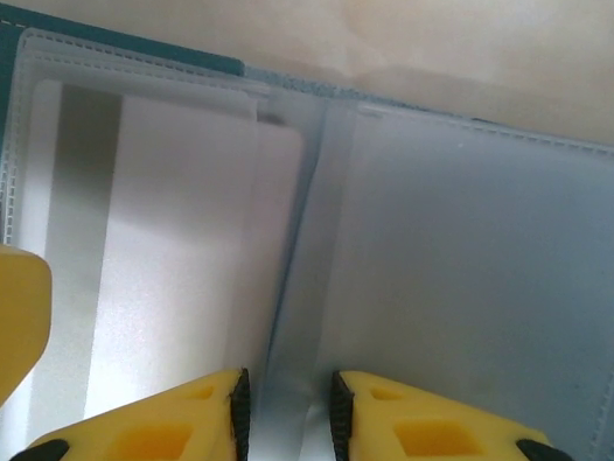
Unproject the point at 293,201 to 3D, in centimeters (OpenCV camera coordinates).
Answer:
(-0.3, -0.5, 8.5)

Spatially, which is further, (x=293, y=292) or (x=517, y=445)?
(x=293, y=292)

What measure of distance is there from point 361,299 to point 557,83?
52mm

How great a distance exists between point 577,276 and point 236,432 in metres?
0.07

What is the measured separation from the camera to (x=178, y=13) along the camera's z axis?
0.300 ft

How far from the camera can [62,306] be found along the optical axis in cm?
9.6

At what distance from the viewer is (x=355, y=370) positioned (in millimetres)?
90

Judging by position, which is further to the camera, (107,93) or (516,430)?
(107,93)

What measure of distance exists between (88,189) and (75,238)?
0.01 meters

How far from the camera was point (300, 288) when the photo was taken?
0.09 meters

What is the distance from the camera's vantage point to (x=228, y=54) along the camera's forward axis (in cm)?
9.1

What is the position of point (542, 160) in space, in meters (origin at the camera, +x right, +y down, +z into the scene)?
(0.041, -0.012, 0.081)

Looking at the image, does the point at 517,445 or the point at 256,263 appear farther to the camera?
the point at 256,263

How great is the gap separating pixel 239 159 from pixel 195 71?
2.1cm

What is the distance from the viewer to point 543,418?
0.09 meters

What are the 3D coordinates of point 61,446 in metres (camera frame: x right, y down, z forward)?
(-0.034, 0.030, 0.062)

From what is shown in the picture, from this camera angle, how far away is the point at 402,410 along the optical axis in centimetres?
7.3

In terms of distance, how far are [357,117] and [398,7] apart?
0.071ft

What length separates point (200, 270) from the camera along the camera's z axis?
0.294ft

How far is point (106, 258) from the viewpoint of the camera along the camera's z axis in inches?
3.63

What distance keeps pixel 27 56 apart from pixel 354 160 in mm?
70
